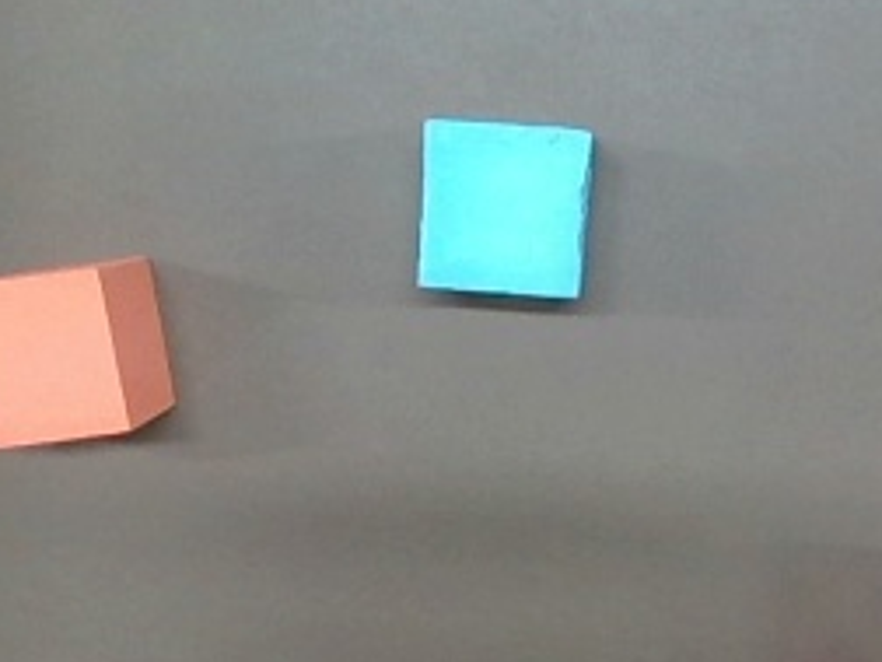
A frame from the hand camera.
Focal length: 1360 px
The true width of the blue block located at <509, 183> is 2.3 in.
